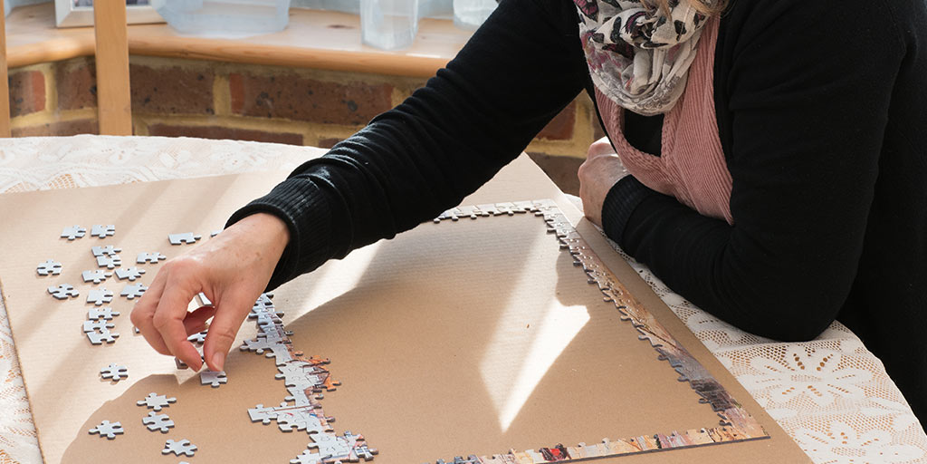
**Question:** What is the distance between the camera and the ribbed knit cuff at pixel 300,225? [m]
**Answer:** 1.34

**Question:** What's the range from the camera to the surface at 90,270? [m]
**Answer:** 1.37

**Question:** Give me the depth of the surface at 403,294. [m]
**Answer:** 1.37

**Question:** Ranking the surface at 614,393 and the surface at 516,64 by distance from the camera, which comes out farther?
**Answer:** surface at 516,64

